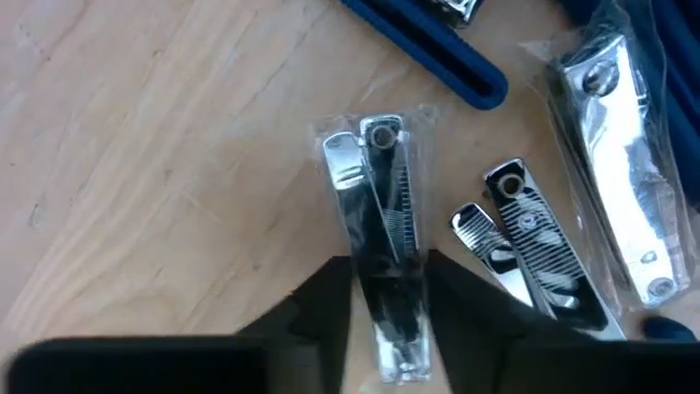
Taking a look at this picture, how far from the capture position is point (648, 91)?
2.84 inches

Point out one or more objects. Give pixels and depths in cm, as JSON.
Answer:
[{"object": "wrapped nail clipper", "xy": [382, 208], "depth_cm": 9.0}]

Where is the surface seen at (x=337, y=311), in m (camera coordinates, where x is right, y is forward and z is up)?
(-0.003, 0.074, -0.023)

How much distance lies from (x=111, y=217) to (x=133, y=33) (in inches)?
1.88

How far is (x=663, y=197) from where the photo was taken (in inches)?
3.17

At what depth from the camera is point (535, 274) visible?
0.09 m

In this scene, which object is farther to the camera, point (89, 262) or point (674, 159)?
point (89, 262)

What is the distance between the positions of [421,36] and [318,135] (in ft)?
0.10

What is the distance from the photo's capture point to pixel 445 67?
0.07 metres

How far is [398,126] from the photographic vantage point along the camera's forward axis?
8.2cm

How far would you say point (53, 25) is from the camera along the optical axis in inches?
3.07

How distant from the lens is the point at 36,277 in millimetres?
103

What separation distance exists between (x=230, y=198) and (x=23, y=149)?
0.176 feet

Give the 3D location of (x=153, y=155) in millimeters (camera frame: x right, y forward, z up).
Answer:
(-49, 87, 11)

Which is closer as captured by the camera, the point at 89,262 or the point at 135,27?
the point at 135,27

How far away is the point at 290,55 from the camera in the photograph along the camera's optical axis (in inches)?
3.04

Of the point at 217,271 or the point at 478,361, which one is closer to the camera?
the point at 478,361

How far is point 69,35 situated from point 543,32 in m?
0.10
